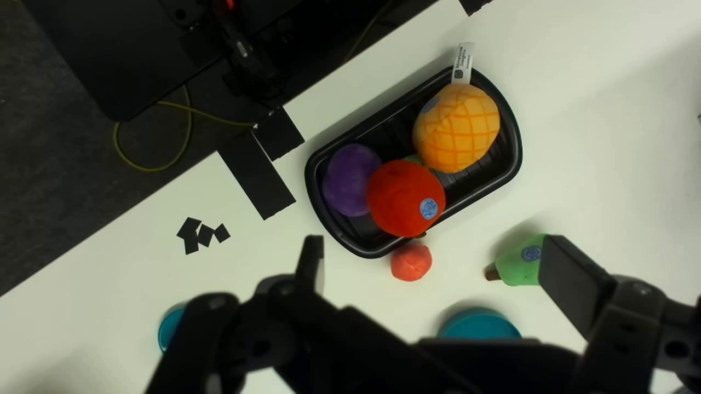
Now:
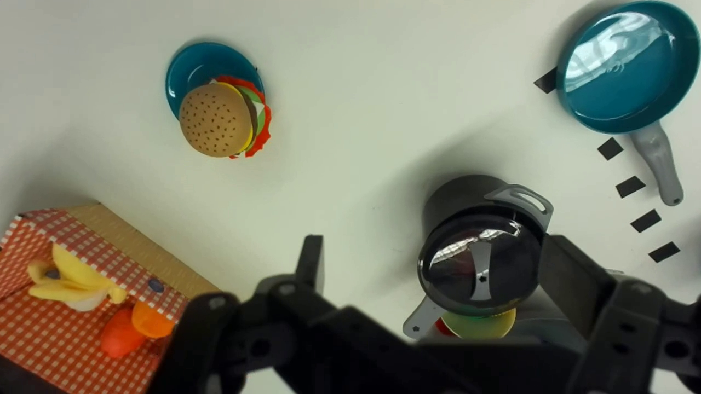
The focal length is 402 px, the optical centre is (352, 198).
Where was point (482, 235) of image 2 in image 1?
out of view
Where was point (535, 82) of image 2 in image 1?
hidden
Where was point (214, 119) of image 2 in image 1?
hidden
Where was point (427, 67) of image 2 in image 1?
hidden
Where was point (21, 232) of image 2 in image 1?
out of view
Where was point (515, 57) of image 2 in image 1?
[409, 329]
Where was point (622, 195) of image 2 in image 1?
out of view
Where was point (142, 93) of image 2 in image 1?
[139, 331]
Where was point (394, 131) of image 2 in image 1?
hidden
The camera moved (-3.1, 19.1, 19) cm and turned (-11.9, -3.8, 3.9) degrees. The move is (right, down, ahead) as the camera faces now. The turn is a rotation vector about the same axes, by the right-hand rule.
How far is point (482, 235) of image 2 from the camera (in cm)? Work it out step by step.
Same point in image 1: out of view, so can't triangulate
Depth ≈ 35.6 cm
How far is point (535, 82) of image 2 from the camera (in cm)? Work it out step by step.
Same point in image 1: hidden, so can't triangulate
Depth ≈ 39.0 cm
